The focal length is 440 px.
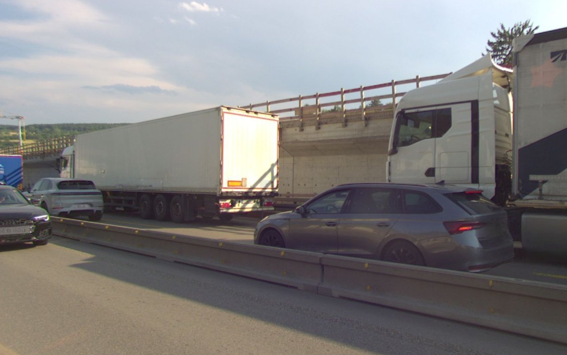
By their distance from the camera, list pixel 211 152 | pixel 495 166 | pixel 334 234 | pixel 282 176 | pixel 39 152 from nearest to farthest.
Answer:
pixel 334 234, pixel 495 166, pixel 211 152, pixel 282 176, pixel 39 152

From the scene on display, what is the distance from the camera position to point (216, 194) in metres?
14.9

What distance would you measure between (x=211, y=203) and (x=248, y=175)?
1.52m

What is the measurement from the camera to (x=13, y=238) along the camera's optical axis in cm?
1134

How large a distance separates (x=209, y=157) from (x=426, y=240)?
10645mm

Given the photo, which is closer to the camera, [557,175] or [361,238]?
[361,238]

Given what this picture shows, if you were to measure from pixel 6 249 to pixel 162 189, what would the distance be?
270 inches

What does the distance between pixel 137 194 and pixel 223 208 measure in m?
7.13

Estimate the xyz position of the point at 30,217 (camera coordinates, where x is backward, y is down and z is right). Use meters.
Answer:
(-11.84, 1.00, -6.39)

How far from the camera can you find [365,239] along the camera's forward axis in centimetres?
622

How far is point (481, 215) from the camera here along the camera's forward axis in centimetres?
523

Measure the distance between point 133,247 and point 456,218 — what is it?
6.95m

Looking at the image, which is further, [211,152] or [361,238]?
[211,152]

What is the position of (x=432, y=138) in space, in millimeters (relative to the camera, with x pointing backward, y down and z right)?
(-8798, -786, 3067)

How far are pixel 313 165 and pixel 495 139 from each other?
48.1 feet

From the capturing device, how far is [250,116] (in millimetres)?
15227

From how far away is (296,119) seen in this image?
21506 millimetres

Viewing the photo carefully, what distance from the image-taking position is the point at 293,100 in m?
21.6

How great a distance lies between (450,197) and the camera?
550cm

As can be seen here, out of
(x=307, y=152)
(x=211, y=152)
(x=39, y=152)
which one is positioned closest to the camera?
(x=211, y=152)

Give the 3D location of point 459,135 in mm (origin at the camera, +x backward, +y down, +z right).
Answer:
(-8416, -810, 3480)

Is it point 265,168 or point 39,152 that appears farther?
point 39,152

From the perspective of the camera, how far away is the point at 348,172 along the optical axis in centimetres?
2069
